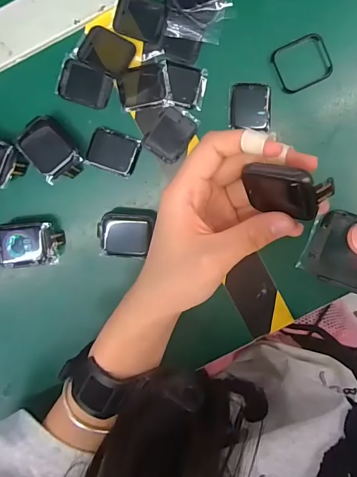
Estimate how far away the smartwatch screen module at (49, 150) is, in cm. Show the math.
Edge pixels: (27, 126), (76, 176)
True size ≈ 5.5 cm
Size in pixels = √((76 - 27)² + (176 - 126)²) = 70 px
Focal length ≈ 370 px
Depth = focal length × true size / size in pixels = 370 × 5.5 / 70 = 29.1 cm
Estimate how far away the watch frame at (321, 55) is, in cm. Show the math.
Edge pixels: (276, 75), (328, 52)
True size ≈ 4.6 cm
Size in pixels = √((328 - 276)² + (75 - 52)²) = 57 px
Depth = focal length × true size / size in pixels = 370 × 4.6 / 57 = 29.9 cm
